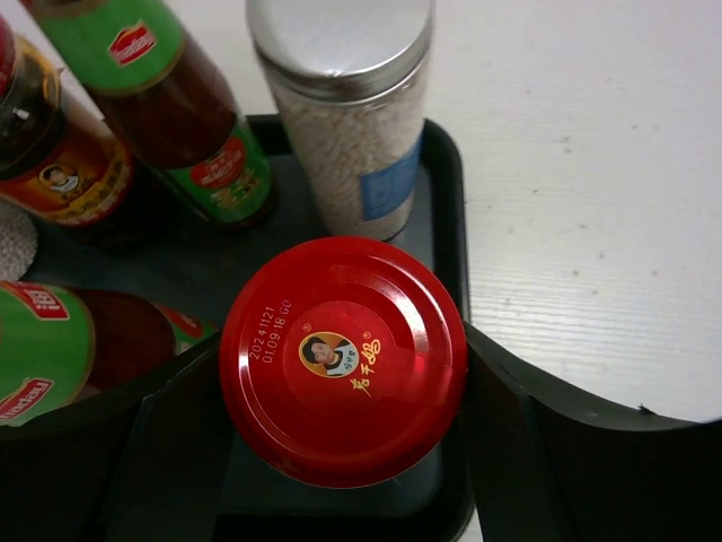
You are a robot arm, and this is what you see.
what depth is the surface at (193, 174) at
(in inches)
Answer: About 7.9 inches.
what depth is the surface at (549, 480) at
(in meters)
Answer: About 0.065 meters.
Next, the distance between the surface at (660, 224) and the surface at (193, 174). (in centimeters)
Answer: About 26.4 centimeters.
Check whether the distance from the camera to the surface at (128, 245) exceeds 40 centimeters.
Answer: Nope.
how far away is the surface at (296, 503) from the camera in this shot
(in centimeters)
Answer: About 23.4 centimeters.
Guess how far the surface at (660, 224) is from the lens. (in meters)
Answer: About 0.263 meters.
